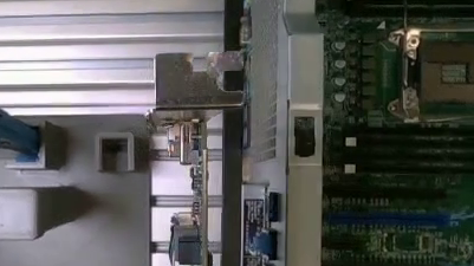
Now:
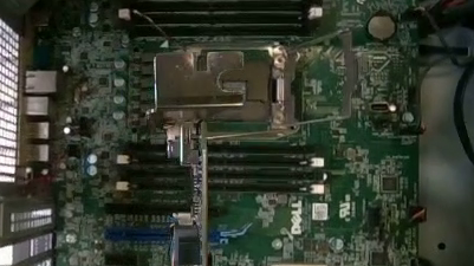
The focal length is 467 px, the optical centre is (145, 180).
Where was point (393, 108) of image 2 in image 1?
out of view
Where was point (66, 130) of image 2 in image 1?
hidden
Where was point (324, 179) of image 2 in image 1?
out of view
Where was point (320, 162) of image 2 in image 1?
out of view
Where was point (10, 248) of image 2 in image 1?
hidden
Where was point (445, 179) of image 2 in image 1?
out of view
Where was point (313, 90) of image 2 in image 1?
out of view
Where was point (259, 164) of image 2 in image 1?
out of view
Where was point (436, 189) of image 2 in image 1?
out of view
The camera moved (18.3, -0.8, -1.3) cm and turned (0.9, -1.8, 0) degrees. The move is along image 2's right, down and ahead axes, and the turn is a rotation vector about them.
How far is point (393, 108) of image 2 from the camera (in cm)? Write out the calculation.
Match in image 1: out of view, so can't triangulate
Estimated depth ≈ 35.8 cm
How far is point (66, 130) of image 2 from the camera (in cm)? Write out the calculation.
Match in image 1: hidden, so can't triangulate
Estimated depth ≈ 37.0 cm
